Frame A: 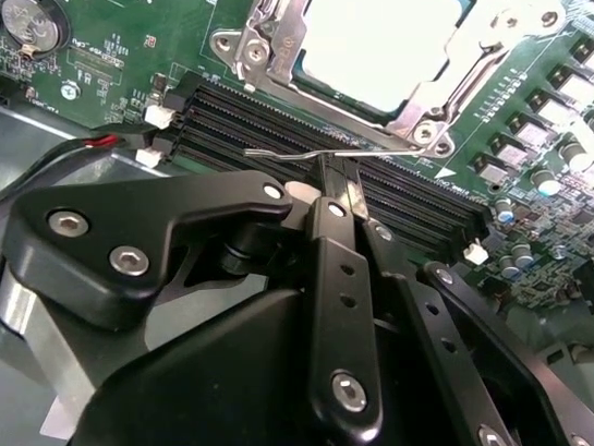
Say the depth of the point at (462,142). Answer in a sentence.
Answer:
The point at (462,142) is at a depth of 17.0 centimeters.
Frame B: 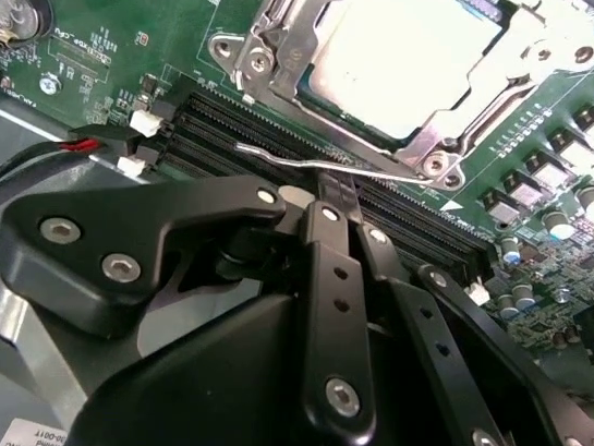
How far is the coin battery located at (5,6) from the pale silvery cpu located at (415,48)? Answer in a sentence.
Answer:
Going straight from the coin battery located at (5,6) to the pale silvery cpu located at (415,48) covers 12.9 centimeters.
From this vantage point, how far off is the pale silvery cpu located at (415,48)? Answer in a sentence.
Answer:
In camera coordinates, the pale silvery cpu located at (415,48) has a depth of 12.3 centimeters.
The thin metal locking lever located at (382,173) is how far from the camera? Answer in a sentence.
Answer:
Looking through the camera, the thin metal locking lever located at (382,173) is about 15.9 centimeters away.
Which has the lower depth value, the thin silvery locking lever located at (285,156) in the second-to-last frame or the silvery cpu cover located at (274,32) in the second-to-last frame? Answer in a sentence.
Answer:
Between the thin silvery locking lever located at (285,156) in the second-to-last frame and the silvery cpu cover located at (274,32) in the second-to-last frame, the one that comes first in depth is the silvery cpu cover.
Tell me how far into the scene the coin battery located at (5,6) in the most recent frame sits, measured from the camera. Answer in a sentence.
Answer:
The depth of the coin battery located at (5,6) in the most recent frame is 13.3 centimeters.
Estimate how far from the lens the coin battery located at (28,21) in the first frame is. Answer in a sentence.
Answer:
The coin battery located at (28,21) in the first frame is at a depth of 15.0 centimeters.
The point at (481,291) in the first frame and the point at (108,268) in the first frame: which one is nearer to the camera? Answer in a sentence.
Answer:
Comparing how far the point at (481,291) in the first frame and the point at (108,268) in the first frame are from the camera, the nearer is the point at (108,268) in the first frame.
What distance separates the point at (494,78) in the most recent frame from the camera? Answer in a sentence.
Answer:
Measured from the camera, the point at (494,78) in the most recent frame is 12.7 centimeters away.
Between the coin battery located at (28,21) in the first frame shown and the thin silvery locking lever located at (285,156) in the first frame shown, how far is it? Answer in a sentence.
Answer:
The distance from the thin silvery locking lever located at (285,156) in the first frame shown to the coin battery located at (28,21) in the first frame shown is 10.5 centimeters.
